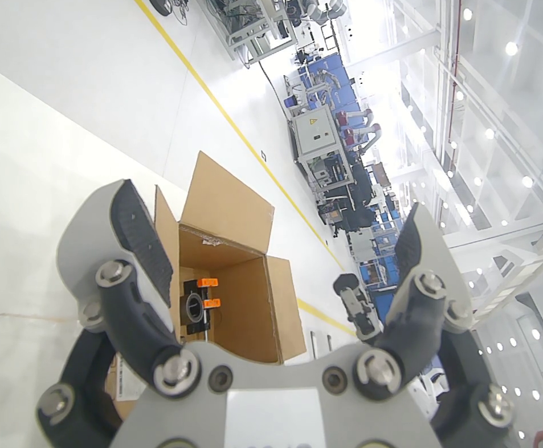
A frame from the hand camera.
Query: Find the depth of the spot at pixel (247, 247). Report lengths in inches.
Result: 22.5 inches
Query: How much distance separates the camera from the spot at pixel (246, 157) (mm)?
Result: 2848 millimeters
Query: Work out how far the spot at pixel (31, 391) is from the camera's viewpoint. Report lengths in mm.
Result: 333 millimeters
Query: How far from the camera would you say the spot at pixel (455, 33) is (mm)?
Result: 4640 millimeters
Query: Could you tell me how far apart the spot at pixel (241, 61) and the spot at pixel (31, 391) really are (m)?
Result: 4.086 meters
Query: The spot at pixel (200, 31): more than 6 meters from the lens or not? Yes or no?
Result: no
